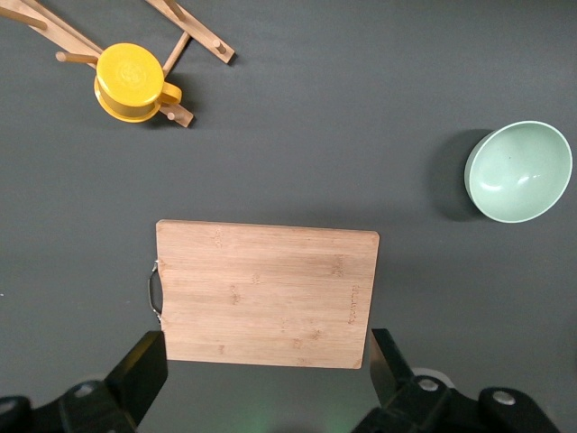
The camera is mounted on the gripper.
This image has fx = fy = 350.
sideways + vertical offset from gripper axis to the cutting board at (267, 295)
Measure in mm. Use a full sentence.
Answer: To line the gripper up with the cutting board at (267, 295) in its own frame, it should move 28 millimeters to the left and 88 millimeters down.
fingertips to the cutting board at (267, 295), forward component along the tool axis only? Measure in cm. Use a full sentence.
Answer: Measured along the approach axis, the fingertips are short of the cutting board at (267, 295) by 37.6 centimeters.
